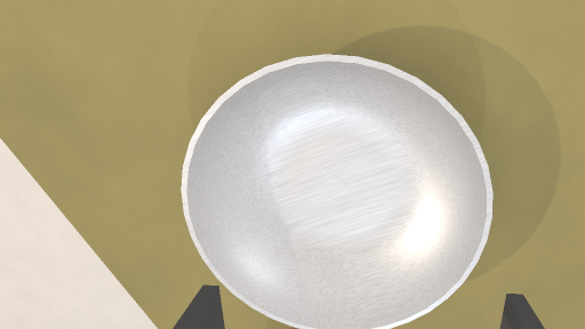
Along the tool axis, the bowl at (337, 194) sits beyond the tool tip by 0.147 m.
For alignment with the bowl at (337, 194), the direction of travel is left.
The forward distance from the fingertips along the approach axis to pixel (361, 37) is 0.149 m.
